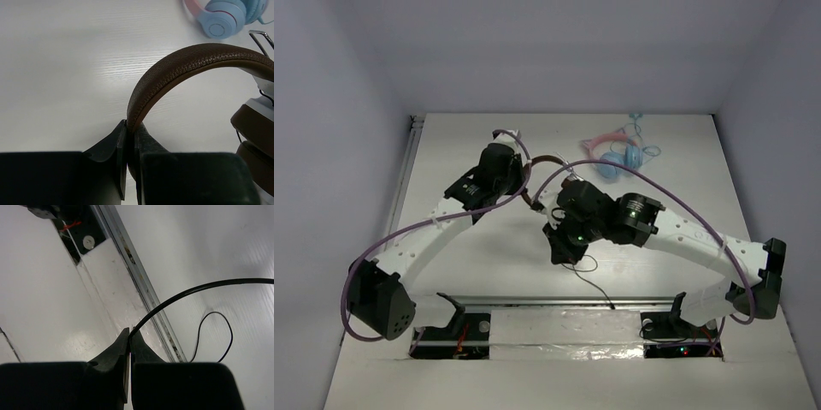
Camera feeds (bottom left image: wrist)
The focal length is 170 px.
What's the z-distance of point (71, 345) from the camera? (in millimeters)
The depth is 469 mm.

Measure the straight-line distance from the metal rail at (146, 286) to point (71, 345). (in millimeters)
My estimate is 274 mm.

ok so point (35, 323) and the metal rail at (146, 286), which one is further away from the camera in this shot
Point (35, 323) sits farther back.

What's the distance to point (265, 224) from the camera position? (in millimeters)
Somewhere near 267 mm.

